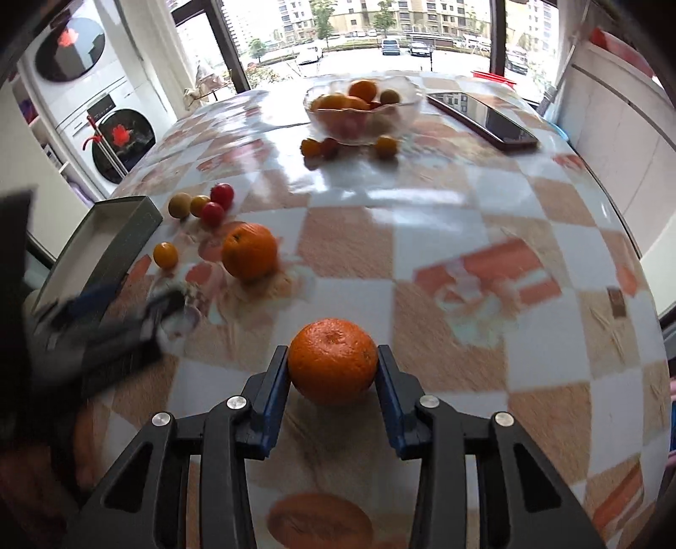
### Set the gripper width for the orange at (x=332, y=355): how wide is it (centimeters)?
Roughly 3.6 cm

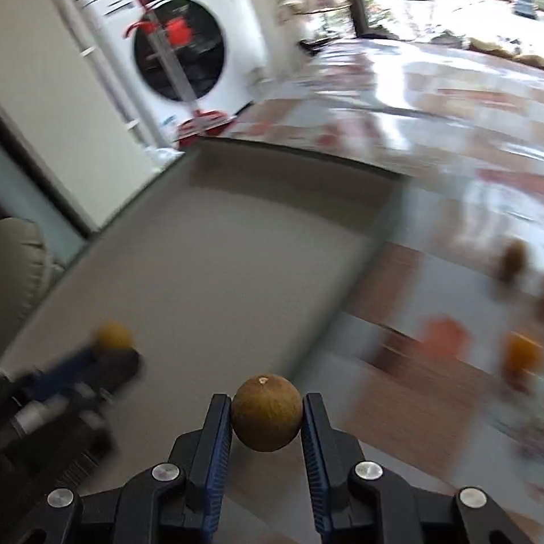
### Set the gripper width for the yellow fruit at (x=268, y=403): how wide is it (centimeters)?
Roughly 2.2 cm

